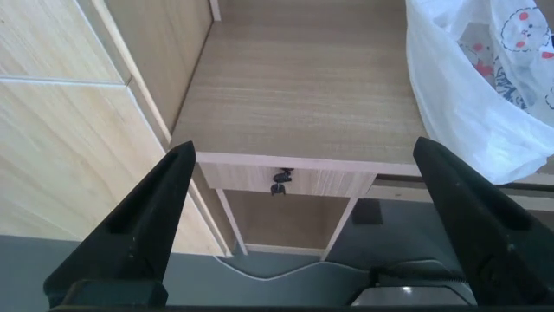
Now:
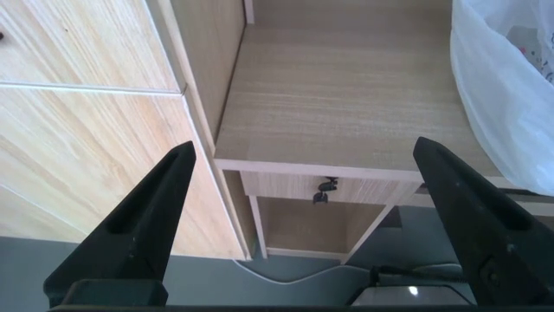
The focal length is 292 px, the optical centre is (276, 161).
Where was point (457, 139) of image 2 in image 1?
[408, 131]
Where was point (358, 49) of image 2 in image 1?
[321, 45]
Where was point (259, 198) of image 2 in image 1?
[225, 191]
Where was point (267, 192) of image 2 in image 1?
[230, 185]
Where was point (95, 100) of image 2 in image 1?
[45, 92]
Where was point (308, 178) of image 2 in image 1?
[265, 170]
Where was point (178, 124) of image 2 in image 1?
[129, 115]
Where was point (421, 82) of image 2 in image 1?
[379, 77]
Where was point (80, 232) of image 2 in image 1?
[58, 228]
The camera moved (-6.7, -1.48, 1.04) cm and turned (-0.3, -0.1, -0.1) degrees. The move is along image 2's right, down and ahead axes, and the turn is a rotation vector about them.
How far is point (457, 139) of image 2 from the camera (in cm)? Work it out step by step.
In image 1: (408, 131)
Lens distortion: small
Corrected for the turn = (408, 131) rotated by (0.3, 0.1, 0.1) degrees = (409, 130)
Disparity in x = 409 - 457 = -48 px
Pixels from centre = 409 - 276 = 133 px
Depth = (focal length · move right - pixels from centre · move ahead) / disparity = (292 · (-6.7) - 133 · 1.04) / (-48) = (-1956.4 - 138.32) / (-48) = -2094.72 / (-48) = 43.6 cm
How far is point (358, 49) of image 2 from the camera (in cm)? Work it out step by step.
In image 1: (321, 45)
Lens distortion: small
Corrected for the turn = (321, 45) rotated by (0.3, 0.1, 0.1) degrees = (322, 43)
Disparity in x = 322 - 358 = -36 px
Pixels from centre = 322 - 276 = 46 px
Depth = (focal length · move right - pixels from centre · move ahead) / disparity = (292 · (-6.7) - 46 · 1.04) / (-36) = (-1956.4 - 47.84) / (-36) = -2004.24 / (-36) = 55.7 cm
